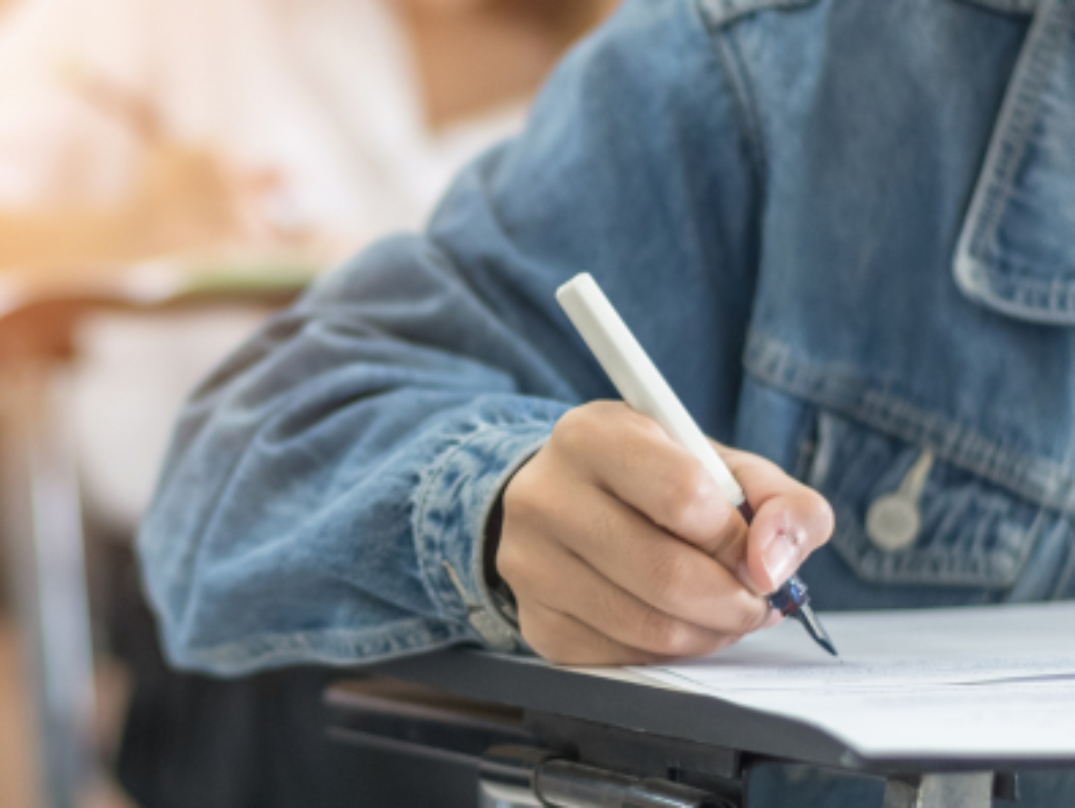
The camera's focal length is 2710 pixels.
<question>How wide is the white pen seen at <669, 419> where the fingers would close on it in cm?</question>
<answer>0.9 cm</answer>
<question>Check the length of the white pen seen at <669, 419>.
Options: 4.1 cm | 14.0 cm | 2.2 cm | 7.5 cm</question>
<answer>14.0 cm</answer>
